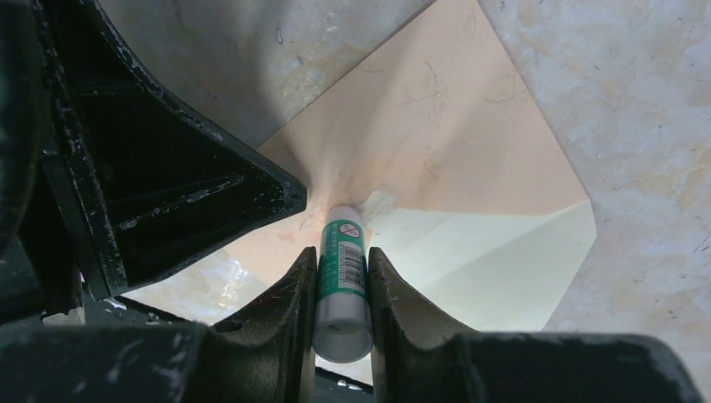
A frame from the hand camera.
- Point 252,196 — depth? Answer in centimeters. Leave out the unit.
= 14.5
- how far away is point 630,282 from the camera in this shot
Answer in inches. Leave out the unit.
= 7.4
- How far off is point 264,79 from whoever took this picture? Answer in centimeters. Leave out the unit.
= 14.8
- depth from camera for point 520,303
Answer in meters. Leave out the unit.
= 0.200
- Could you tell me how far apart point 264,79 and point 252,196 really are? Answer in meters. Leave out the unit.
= 0.048
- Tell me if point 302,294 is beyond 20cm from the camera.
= No.
